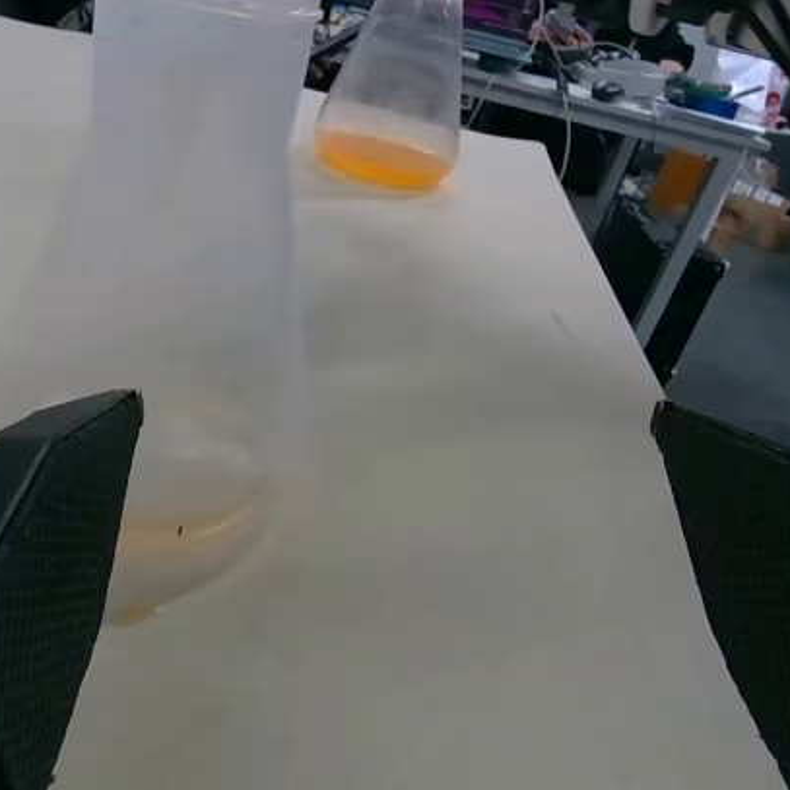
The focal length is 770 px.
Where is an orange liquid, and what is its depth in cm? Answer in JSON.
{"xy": [369, 158], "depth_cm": 53.3}
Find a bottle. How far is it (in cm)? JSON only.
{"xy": [391, 117], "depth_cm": 51.3}
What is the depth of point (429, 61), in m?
0.494
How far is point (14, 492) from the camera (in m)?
0.067
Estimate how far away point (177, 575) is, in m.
0.210
